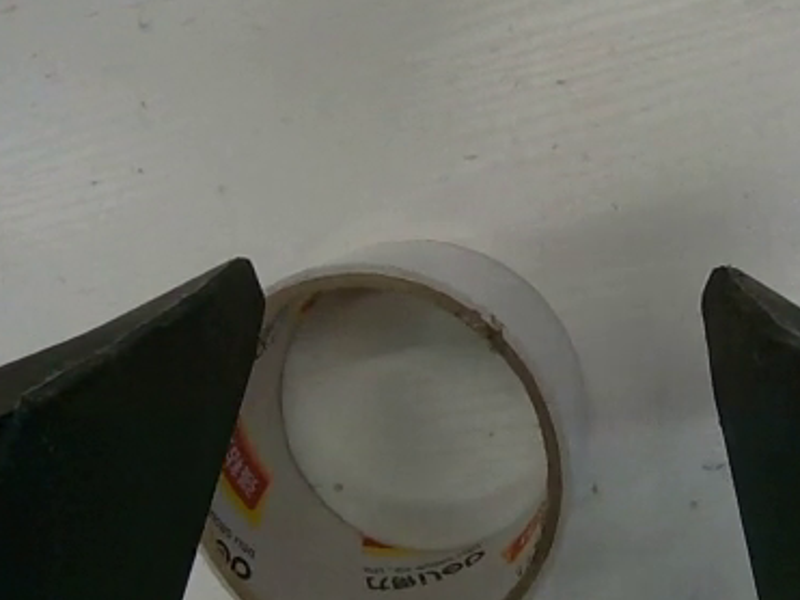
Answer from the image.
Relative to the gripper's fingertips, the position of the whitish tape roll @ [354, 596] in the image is lower.
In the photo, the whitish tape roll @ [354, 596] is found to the left of the gripper.
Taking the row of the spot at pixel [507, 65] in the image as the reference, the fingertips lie below it.
